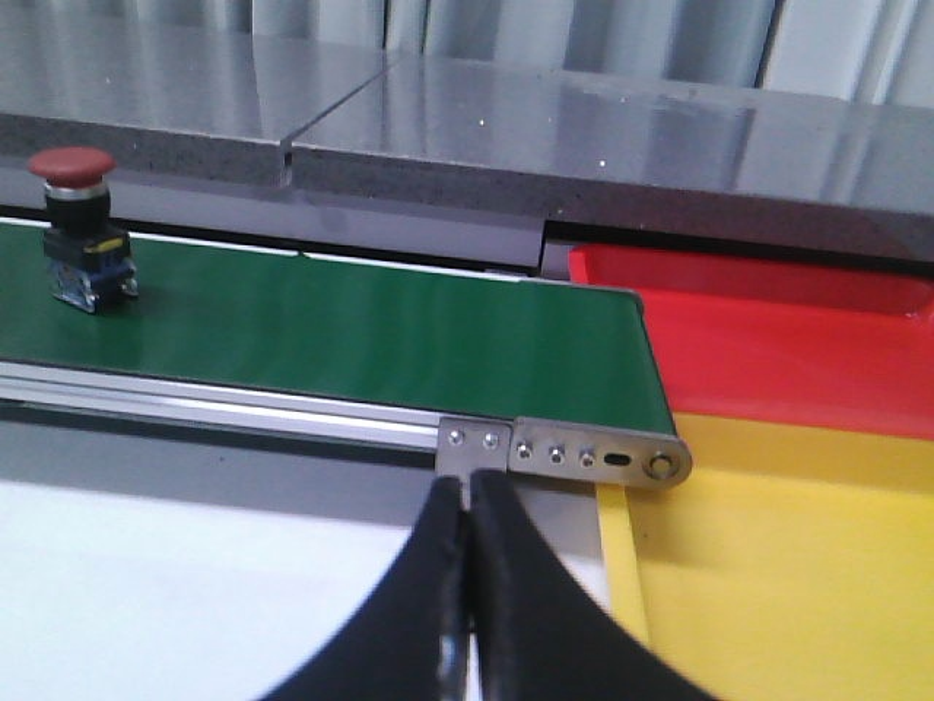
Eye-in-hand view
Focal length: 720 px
When the red button at (x=76, y=167) and the green conveyor belt at (x=358, y=332) are compared by distance to the fingertips, the closer is the green conveyor belt.
To bring the fingertips to the yellow tray at (x=777, y=576), the gripper must move 144 mm to the right, 156 mm down and 183 mm forward.
